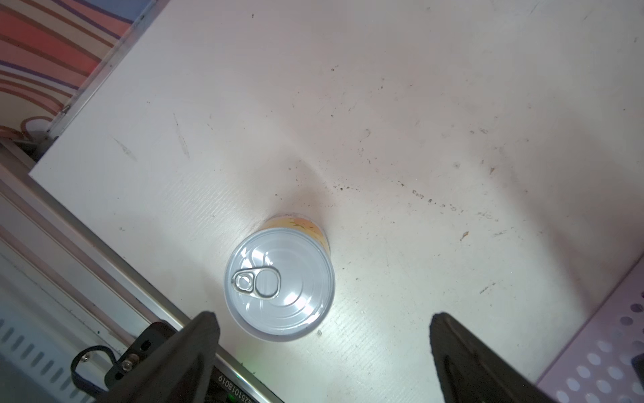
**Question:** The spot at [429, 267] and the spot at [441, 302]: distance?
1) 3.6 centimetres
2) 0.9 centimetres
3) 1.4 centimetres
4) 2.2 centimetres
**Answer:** 1

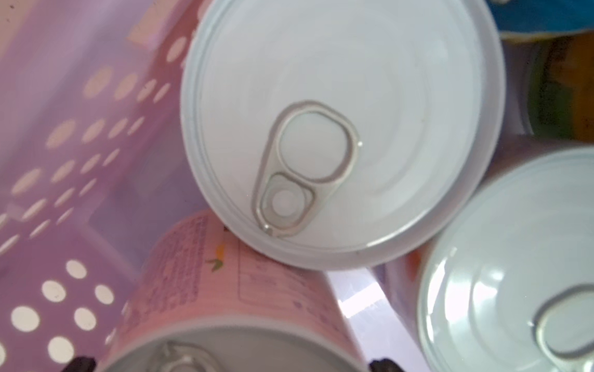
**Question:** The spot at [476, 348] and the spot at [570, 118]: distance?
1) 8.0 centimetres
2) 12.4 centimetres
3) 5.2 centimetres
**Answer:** 1

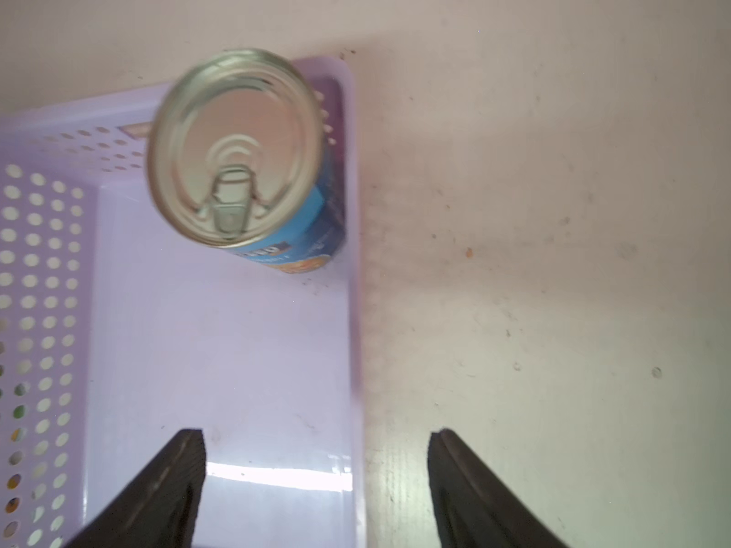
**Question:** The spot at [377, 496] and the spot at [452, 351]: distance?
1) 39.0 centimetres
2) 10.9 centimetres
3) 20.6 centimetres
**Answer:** 2

